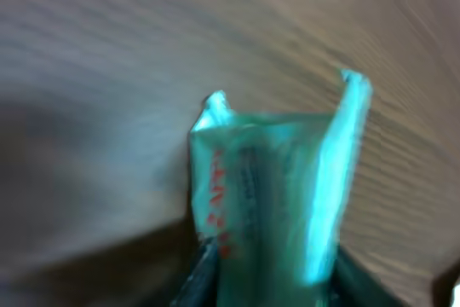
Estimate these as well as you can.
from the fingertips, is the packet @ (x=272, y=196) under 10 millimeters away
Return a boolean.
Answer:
false
